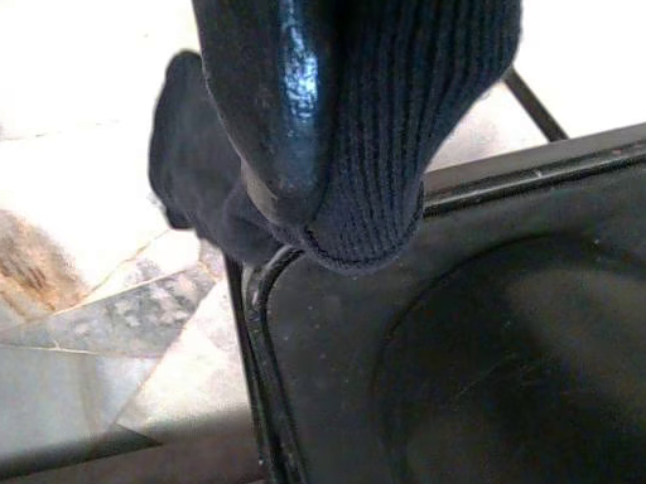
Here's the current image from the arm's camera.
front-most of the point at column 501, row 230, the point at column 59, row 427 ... The point at column 501, row 230
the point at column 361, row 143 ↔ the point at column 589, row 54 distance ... 82cm
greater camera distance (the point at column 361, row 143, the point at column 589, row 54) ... The point at column 589, row 54
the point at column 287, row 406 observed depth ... 34cm
